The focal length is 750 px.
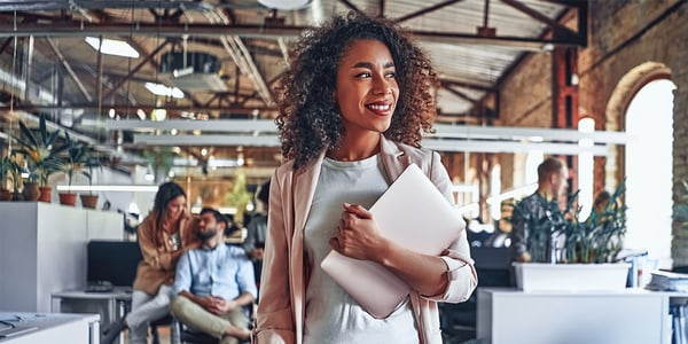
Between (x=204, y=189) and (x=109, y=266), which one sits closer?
(x=109, y=266)

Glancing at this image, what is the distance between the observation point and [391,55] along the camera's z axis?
1207 mm

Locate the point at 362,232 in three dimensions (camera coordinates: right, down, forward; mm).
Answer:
(26, 83, 1046)

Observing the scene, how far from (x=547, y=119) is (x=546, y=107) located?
22 centimetres

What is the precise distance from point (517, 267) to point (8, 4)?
174 inches

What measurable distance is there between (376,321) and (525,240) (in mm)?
3244

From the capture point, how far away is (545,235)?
162 inches

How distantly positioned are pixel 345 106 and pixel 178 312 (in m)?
3.61

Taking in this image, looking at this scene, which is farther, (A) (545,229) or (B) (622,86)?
(B) (622,86)

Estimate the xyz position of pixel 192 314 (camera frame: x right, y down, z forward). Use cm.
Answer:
(-91, 85, 451)

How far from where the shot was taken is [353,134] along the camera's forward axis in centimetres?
120

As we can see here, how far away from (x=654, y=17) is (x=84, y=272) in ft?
19.3

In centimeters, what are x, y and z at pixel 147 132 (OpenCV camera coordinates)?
(-211, -42, 810)

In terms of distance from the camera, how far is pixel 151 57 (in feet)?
33.7

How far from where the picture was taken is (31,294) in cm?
475

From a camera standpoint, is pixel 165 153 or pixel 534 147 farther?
pixel 165 153

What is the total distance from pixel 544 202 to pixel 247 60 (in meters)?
8.72

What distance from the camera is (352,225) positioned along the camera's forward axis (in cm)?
105

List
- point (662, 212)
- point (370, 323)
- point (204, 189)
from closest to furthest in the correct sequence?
1. point (370, 323)
2. point (662, 212)
3. point (204, 189)

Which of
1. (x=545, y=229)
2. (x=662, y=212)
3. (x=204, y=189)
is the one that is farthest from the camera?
(x=204, y=189)

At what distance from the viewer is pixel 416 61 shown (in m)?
1.25

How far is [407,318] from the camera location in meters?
1.11

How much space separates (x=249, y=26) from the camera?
8875 millimetres
